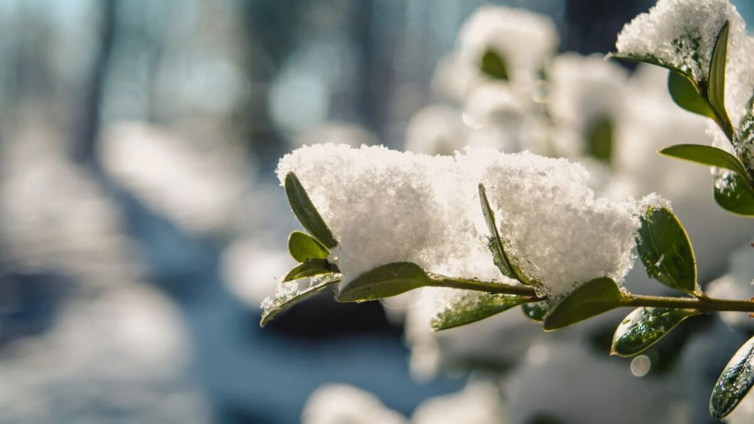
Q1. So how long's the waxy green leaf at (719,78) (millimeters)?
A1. Roughly 20 millimeters at its longest.

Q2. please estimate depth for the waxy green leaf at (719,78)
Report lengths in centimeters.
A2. Roughly 17.8 centimeters.

